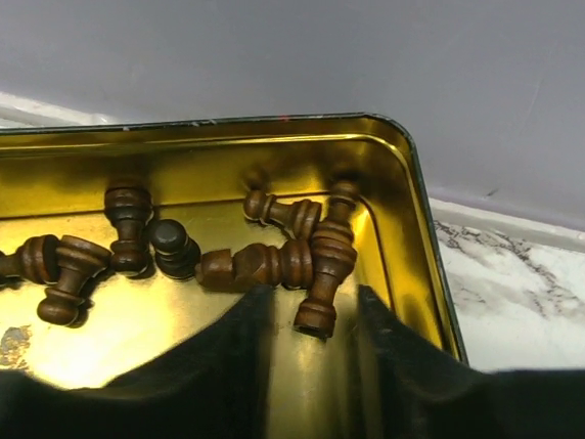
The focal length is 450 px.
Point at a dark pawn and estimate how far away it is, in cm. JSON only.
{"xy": [178, 251], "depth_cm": 14.3}
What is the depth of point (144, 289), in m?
0.15
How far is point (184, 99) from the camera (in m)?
0.17
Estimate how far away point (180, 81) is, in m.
0.16
